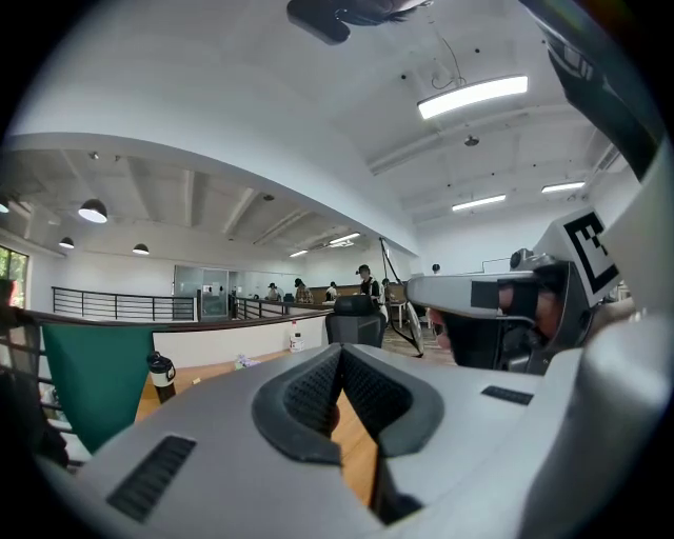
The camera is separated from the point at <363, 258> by 514.4 centimeters.
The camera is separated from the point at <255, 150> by 108.1 centimeters.
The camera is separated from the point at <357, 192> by 221.4 centimeters.
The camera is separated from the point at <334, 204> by 176.1 centimeters.
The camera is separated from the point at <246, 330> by 88.2 centimeters.
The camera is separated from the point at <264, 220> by 429.5 centimeters.
